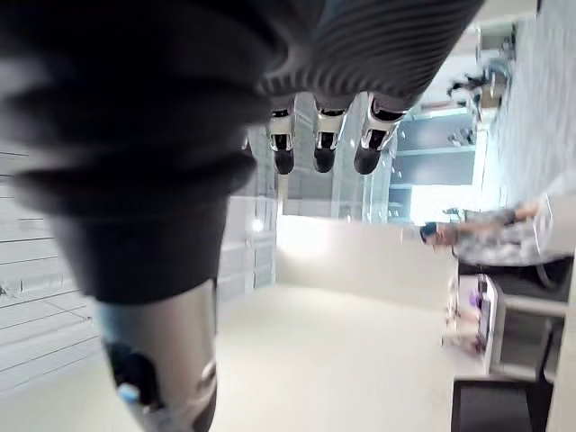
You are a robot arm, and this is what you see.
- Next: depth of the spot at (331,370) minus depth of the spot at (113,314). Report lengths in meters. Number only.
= 1.430
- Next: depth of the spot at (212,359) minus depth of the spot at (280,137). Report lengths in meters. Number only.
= -0.098
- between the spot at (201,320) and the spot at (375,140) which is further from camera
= spot at (375,140)
